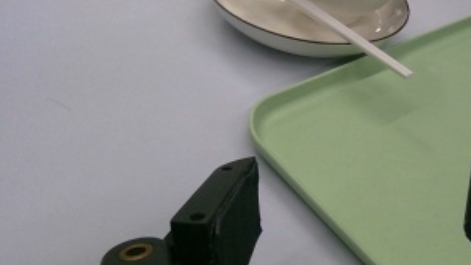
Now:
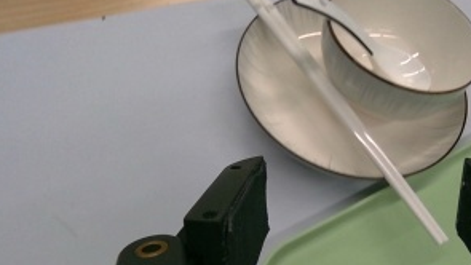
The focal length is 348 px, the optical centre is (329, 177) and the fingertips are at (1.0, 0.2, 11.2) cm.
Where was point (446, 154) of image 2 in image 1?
[399, 27]
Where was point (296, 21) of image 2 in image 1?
out of view
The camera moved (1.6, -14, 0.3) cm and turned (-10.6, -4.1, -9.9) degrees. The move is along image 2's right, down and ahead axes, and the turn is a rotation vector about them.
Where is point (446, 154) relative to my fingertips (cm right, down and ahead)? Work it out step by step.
Match in image 1: (399, 27)
Lens distortion: small
With the camera's turn undone = (399, 27) rotated by (10.6, 4.1, 9.9) degrees = (468, -42)
Parallax in y = -42 − 154 = -196 px
Pixels from centre = -42 − 177 = -219 px
Depth = (focal length × move down − pixels from centre × move ahead) / parallax = (348 × (-14) − (-219) × 0.3) / (-196) = (-4872 − (-65.7)) / (-196) = -4806.3 / (-196) = 24.5 cm
Right of the camera = (x − centre x) × depth / focal length = (446 − 329) × 24.5 / 348 = 8.2 cm
Down from the camera = (y − centre y) × depth / focal length = (154 − 177) × 24.5 / 348 = -1.6 cm
From the fingertips = (right, down, depth) − fingertips = (8.2, -1.6, 24.5) − (1.0, 0.2, 11.2) = (7.2, -1.8, 13.3) cm
Would the fingertips close on that exact spot? no
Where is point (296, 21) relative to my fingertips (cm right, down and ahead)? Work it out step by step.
Match in image 1: out of view, so can't triangulate
Depth ≈ 29.1 cm
Right of the camera = (x − centre x) × depth / focal length = (296 − 329) × 29.1 / 348 = -2.8 cm
Down from the camera = (y − centre y) × depth / focal length = (21 − 177) × 29.1 / 348 = -13.0 cm
From the fingertips = (right, down, depth) − fingertips = (-2.8, -13.0, 29.1) − (1.0, 0.2, 11.2) = (-3.8, -13.2, 17.9) cm
Would the fingertips close on that exact spot? no
